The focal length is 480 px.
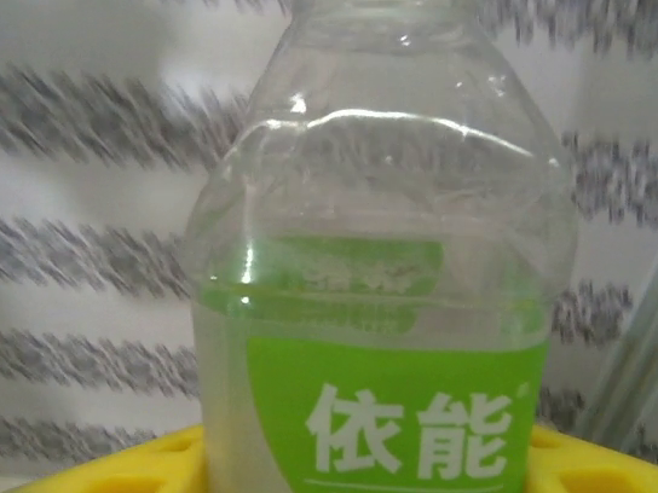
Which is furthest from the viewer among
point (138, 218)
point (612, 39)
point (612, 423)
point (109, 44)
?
point (612, 423)

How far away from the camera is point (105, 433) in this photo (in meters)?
0.575

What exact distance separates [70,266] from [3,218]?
0.072m

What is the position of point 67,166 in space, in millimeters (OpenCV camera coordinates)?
(-231, -71, 430)

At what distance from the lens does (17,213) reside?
1.489ft

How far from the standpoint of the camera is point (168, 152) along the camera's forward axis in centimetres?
41.9

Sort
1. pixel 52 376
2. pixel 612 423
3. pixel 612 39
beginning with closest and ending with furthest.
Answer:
pixel 612 39 → pixel 612 423 → pixel 52 376

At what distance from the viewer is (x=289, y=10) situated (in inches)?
14.35

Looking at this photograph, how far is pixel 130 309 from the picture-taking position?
0.494 metres

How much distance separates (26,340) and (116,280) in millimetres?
140

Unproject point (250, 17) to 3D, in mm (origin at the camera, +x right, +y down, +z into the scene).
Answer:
(-59, -173, 368)

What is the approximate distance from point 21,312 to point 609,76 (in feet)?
1.944

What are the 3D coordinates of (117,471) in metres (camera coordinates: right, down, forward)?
(-0.031, 0.034, 0.070)

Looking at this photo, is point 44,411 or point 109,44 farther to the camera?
point 44,411

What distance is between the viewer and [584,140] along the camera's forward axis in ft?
1.264

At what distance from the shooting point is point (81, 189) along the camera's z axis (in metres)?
0.439

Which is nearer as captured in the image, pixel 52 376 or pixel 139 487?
pixel 139 487

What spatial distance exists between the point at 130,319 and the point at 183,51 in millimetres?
274

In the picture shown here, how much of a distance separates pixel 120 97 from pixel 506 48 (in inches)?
12.22

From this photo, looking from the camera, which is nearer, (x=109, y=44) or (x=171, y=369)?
(x=109, y=44)

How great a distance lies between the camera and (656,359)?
43.7 centimetres

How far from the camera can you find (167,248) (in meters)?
0.461

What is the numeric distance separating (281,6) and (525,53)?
0.620 ft
